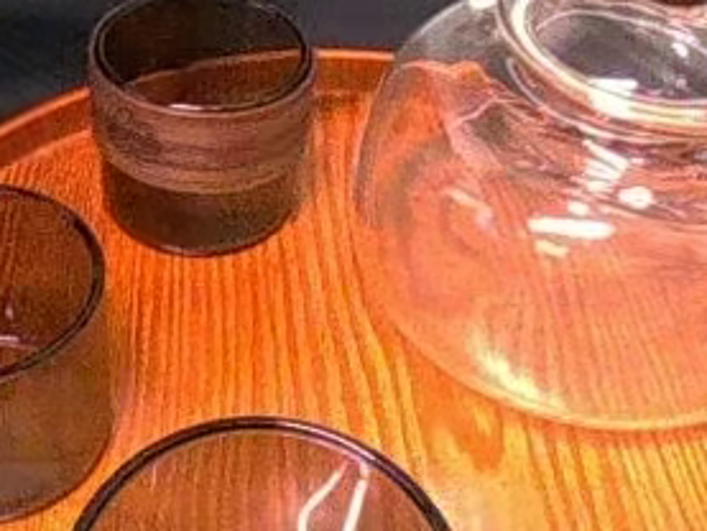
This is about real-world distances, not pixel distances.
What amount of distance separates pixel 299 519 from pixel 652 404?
4.71 inches

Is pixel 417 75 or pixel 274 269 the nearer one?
pixel 417 75

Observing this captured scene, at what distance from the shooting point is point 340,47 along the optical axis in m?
0.435

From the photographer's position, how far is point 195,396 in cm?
28.5

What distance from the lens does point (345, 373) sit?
297 millimetres

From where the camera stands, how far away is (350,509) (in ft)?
0.615

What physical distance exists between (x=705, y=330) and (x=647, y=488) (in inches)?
1.92

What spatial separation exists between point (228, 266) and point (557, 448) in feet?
0.380

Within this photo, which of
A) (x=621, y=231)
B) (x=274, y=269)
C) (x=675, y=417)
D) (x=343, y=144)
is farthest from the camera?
(x=343, y=144)

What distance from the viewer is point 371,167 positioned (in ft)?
0.960

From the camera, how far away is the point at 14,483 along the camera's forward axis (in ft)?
0.776

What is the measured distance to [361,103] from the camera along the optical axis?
0.400m

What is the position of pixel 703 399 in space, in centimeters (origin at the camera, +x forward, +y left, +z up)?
(27.3, -9.0, -3.5)

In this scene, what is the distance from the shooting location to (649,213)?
9.94 inches

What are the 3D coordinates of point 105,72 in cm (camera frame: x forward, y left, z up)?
(29.3, 7.4, 5.7)

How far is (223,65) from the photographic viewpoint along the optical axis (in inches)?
13.52

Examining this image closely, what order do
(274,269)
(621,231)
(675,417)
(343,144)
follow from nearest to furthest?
(621,231)
(675,417)
(274,269)
(343,144)

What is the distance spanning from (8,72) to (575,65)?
0.239 meters

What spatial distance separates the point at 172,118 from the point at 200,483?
5.29 inches

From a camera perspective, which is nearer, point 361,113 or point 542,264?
point 542,264

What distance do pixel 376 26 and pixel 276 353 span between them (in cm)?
20.1

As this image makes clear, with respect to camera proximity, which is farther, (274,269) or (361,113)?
(361,113)

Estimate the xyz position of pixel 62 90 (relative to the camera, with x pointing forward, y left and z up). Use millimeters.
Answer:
(392, 116, 70)
